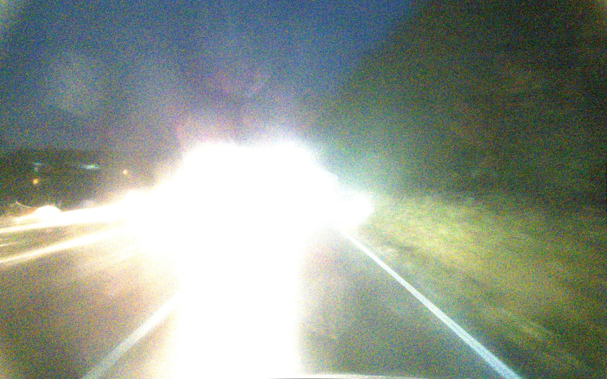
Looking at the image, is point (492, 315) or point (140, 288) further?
point (140, 288)

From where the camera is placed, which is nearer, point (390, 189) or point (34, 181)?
point (390, 189)

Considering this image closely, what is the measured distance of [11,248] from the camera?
11806mm

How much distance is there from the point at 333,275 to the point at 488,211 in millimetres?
6713

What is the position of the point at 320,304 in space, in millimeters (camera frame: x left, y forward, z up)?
(-155, 6685, -1479)

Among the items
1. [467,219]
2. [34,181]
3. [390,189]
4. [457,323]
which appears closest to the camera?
[457,323]

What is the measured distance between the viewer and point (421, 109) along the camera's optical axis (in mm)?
26246

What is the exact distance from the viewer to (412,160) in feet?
103

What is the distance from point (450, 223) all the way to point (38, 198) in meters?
51.4

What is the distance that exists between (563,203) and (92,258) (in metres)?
10.7

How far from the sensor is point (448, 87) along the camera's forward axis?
21523 mm

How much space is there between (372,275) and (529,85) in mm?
7733

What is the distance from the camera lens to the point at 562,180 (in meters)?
14.2

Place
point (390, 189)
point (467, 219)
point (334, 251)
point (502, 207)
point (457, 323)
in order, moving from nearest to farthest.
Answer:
point (457, 323) → point (334, 251) → point (502, 207) → point (467, 219) → point (390, 189)

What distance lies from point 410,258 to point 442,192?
10.1 metres

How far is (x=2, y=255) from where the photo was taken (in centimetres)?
1084

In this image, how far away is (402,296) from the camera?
745cm

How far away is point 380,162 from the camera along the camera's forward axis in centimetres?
3541

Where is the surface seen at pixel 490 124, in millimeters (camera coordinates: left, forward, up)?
(-5779, 16207, 1872)

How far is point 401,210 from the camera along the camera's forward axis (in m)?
21.3

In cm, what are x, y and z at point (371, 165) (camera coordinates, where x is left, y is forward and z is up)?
(-503, 4091, 163)

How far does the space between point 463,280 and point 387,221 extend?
1189cm

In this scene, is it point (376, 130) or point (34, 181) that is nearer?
point (376, 130)
